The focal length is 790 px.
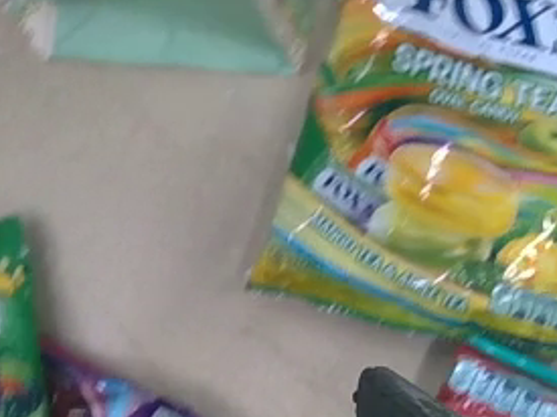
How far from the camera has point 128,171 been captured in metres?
0.34

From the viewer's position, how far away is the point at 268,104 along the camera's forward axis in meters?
0.34

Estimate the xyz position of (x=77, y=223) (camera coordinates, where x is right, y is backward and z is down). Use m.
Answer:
(-0.086, -0.332, 0.007)

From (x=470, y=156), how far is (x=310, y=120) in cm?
6.4

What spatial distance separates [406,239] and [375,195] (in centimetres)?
2.1

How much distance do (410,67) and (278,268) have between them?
0.09 meters

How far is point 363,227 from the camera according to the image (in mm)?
311

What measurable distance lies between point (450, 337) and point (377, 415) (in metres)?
0.19

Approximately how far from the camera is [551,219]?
0.31m

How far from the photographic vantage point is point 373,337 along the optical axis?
0.33 meters

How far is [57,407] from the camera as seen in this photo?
30.3 cm

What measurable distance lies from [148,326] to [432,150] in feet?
0.44

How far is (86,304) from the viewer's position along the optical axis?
32.8 centimetres

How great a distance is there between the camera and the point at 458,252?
1.016 ft

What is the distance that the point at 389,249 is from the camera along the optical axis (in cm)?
31.0

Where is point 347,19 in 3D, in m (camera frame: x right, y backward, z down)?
(0.027, -0.325, -0.075)

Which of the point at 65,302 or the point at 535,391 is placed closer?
the point at 535,391

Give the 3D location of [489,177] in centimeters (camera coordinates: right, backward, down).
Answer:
(8.0, -31.5, -1.2)

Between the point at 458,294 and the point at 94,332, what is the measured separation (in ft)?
0.49
